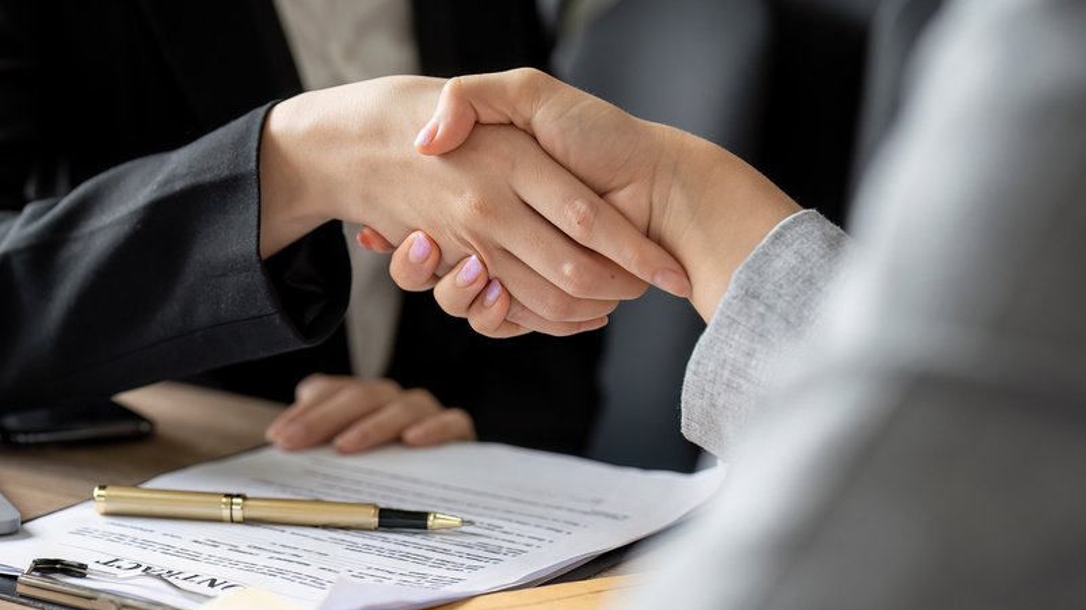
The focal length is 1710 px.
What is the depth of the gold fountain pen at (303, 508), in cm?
89.7
